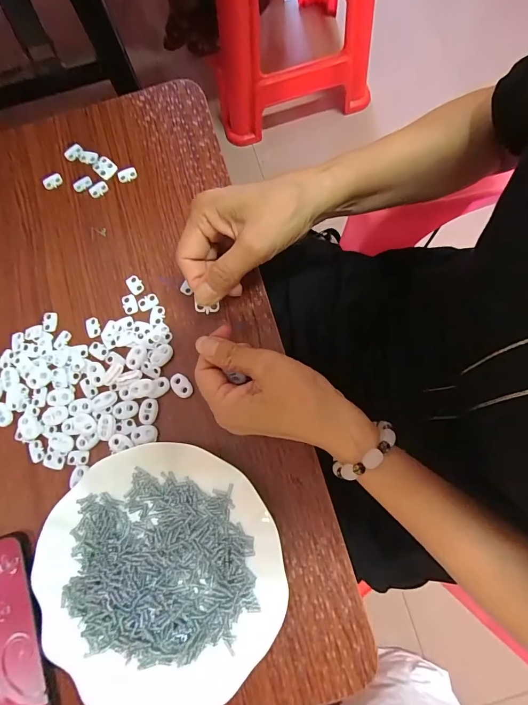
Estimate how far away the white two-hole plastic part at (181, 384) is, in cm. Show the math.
Edge pixels: (173, 375), (189, 397)
Real size: about 2.4 cm
Size in pixels = sqrt((189 - 173)^2 + (397 - 375)^2) = 27 px
Focal length: about 370 px
Depth = focal length * real size / size in pixels = 370 * 2.4 / 27 = 32.9 cm
